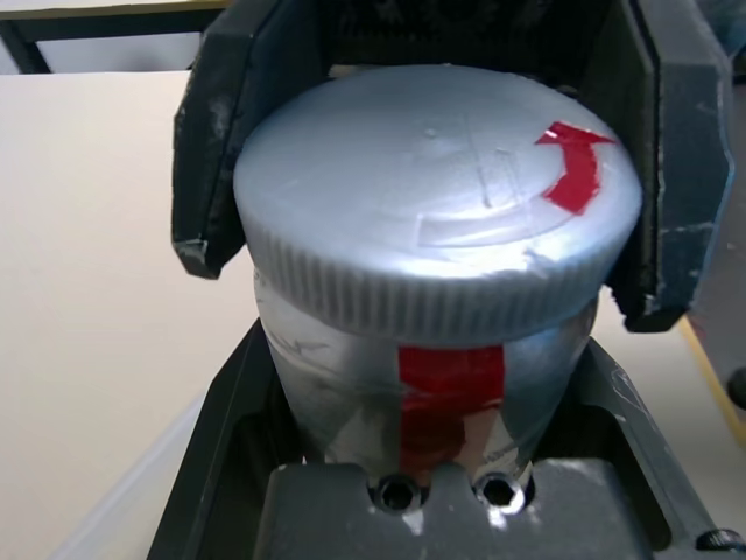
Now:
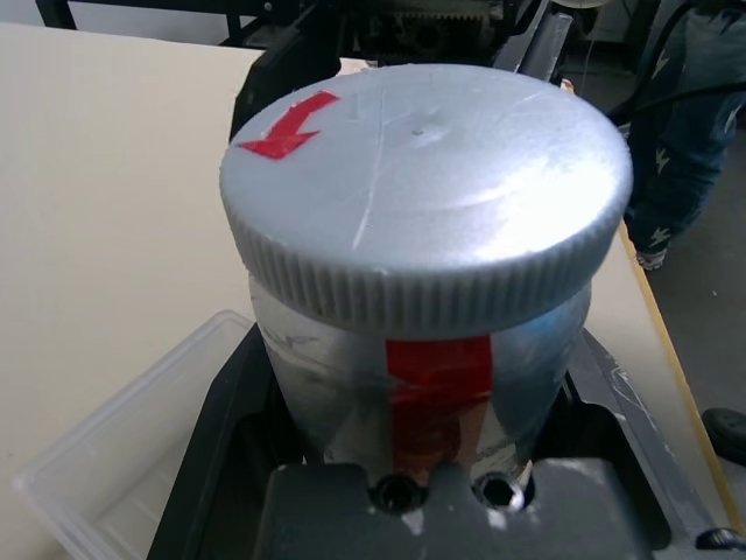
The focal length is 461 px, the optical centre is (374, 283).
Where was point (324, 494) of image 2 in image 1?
on the gripper
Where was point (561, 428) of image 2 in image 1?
on the gripper
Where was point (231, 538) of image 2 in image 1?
on the gripper
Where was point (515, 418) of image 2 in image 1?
on the gripper
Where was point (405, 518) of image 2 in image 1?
on the gripper
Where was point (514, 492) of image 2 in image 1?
on the gripper
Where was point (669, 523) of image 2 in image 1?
on the gripper
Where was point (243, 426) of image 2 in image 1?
on the gripper
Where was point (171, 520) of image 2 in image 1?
on the gripper
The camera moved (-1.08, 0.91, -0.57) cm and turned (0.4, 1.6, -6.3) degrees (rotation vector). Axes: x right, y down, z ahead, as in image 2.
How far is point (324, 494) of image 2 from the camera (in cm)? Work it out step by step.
In image 1: it moves with the camera, so can't triangulate
Depth ≈ 6.0 cm
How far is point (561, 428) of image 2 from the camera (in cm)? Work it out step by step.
In image 1: it moves with the camera, so can't triangulate
Depth ≈ 8.5 cm
